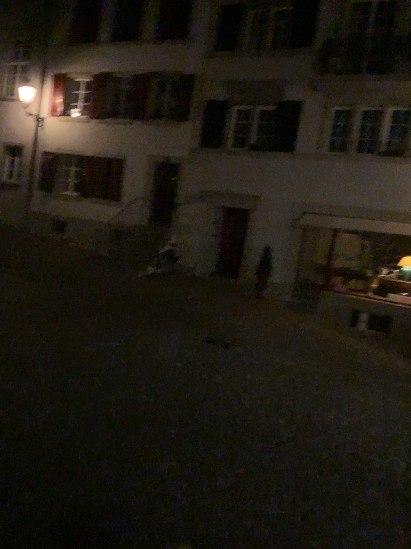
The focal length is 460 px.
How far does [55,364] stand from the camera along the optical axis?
4500 millimetres

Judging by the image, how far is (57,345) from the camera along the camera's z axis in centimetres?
497

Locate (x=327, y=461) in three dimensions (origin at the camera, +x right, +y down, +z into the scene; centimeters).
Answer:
(104, 163, 387)

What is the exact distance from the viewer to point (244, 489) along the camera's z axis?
10.2 feet

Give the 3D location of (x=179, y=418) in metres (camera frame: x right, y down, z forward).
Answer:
(-0.22, 1.33, 4.05)

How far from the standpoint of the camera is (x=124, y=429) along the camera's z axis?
3.60 m

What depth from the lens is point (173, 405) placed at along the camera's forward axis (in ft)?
14.1

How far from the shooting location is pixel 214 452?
11.6 ft

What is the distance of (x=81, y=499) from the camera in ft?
8.42

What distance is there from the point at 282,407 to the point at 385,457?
1102mm

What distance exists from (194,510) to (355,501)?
127 centimetres

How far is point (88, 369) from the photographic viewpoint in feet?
15.3

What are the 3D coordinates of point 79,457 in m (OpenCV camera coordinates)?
(-0.83, 1.25, 3.03)

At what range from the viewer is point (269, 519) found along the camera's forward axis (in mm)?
2844
